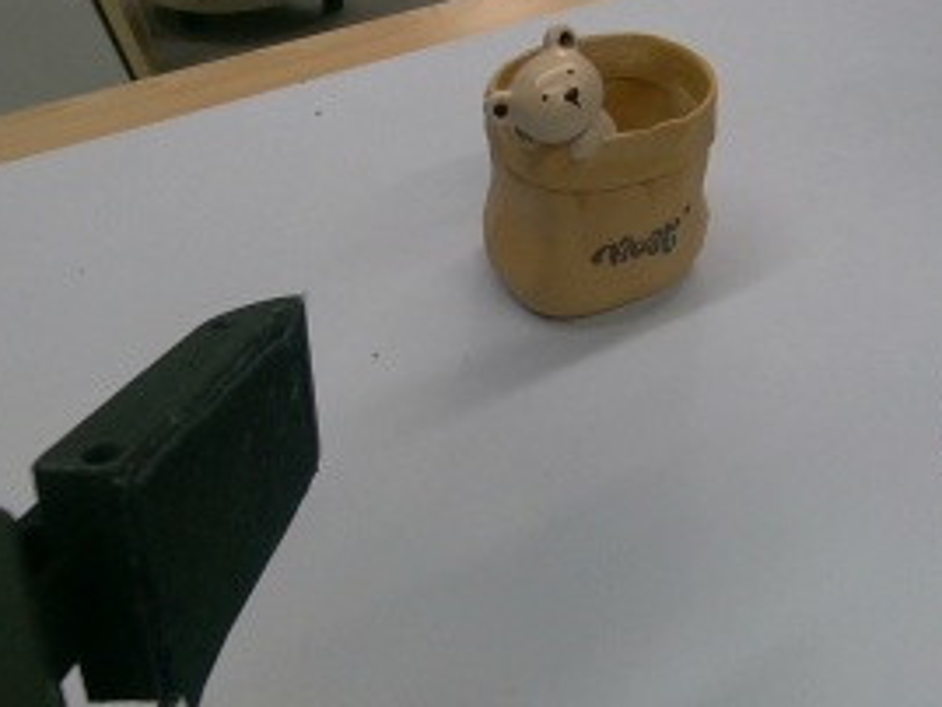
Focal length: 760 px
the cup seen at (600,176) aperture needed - 7cm.
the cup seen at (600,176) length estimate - 10cm.
